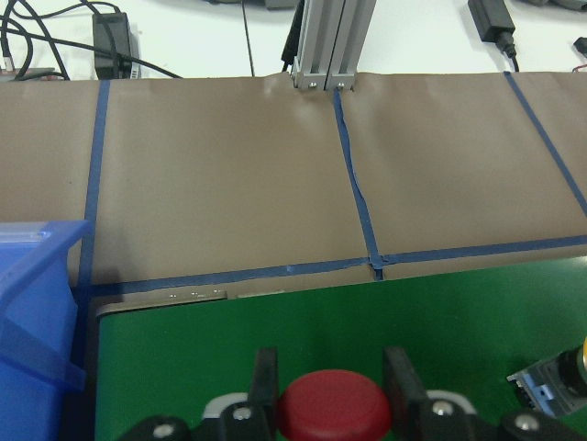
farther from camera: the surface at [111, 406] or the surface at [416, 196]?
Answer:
surface at [416, 196]
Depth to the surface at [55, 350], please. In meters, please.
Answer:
0.276
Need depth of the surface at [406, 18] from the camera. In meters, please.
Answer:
0.675
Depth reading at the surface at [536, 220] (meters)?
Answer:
0.429
